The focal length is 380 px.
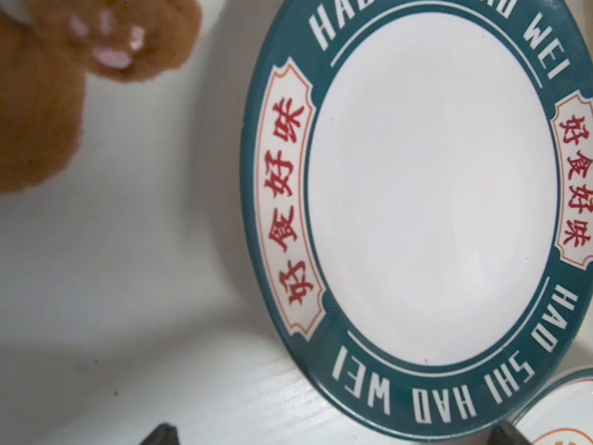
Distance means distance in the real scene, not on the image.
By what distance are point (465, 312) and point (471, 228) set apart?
3.5cm

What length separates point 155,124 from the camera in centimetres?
11.7

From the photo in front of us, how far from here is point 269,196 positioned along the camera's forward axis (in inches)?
4.63

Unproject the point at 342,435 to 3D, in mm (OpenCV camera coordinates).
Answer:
(18, 75, 145)

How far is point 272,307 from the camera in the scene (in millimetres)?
115

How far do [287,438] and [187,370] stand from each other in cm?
4.4

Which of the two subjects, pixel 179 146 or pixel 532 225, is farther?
pixel 532 225

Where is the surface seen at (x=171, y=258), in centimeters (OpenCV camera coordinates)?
(-3.7, 1.0, 12.0)

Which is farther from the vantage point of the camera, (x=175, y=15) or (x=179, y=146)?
(x=179, y=146)

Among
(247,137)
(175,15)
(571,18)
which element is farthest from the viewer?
(571,18)

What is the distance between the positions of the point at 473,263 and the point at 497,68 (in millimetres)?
82

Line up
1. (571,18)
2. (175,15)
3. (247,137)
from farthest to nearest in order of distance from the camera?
(571,18) > (247,137) > (175,15)

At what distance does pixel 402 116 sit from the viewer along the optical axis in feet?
0.48

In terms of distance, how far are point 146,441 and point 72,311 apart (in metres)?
0.04

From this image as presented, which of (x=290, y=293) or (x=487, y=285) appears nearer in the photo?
(x=290, y=293)

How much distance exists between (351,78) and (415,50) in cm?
3.3

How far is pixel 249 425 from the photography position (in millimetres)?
132

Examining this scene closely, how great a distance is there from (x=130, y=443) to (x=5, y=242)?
0.06 meters

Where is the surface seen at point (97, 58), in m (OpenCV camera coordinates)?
(-0.040, -0.031, 0.082)

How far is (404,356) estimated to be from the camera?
0.487ft

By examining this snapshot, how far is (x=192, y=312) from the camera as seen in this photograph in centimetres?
12.4

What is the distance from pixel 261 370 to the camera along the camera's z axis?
0.435 ft

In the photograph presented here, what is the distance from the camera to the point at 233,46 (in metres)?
0.12
